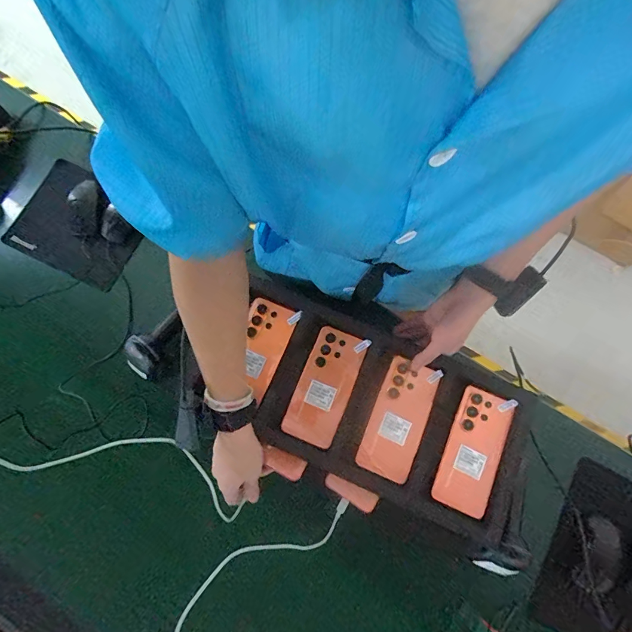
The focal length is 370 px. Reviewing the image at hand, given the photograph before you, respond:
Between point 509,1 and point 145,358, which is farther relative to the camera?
point 145,358

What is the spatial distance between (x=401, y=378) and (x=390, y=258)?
22.9cm

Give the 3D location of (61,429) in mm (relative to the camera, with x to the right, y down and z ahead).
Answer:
(-372, 166, 546)

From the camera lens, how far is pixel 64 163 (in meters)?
0.718

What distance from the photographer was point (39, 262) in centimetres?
69.5

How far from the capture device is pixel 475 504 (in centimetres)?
50.9

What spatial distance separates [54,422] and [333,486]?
1.372 feet

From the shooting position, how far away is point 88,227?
2.235 feet

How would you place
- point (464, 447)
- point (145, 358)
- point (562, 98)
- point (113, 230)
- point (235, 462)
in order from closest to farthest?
point (562, 98), point (235, 462), point (464, 447), point (145, 358), point (113, 230)

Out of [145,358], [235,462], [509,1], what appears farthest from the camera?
[145,358]

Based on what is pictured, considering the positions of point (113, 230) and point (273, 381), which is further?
point (113, 230)

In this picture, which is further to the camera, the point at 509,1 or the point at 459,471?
the point at 459,471

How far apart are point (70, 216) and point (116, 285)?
0.145m

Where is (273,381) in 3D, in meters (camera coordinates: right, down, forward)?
(-0.064, 0.098, 0.559)

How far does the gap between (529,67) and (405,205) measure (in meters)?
0.112

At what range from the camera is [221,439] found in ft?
1.540

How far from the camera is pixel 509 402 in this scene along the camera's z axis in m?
0.544

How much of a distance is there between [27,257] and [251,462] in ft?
1.904

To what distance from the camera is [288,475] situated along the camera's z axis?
0.532 meters

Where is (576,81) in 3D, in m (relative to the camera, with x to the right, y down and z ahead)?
(0.141, -0.127, 0.202)

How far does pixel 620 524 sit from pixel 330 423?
0.489m

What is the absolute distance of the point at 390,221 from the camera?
1.019ft

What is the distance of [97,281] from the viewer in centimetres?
67.6
